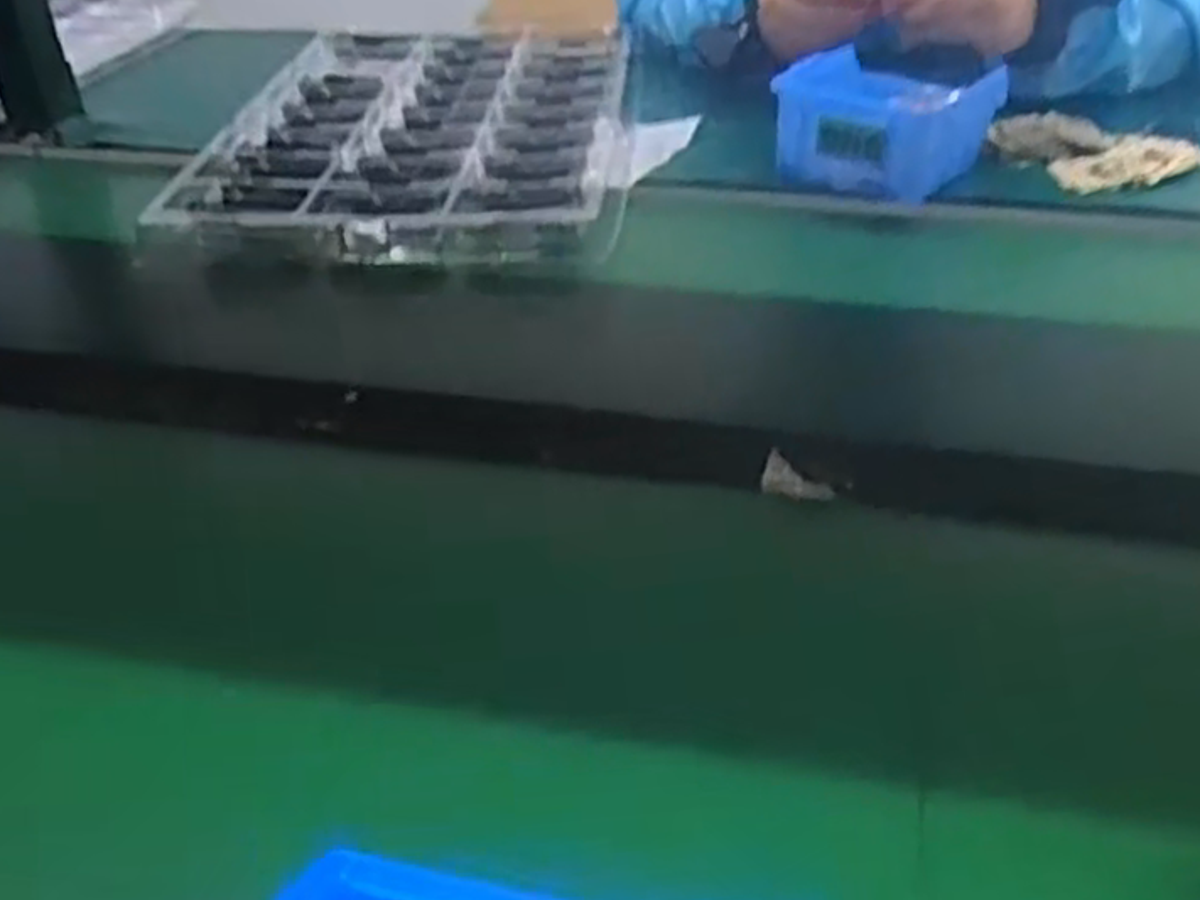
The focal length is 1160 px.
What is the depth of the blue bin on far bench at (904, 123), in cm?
81.5
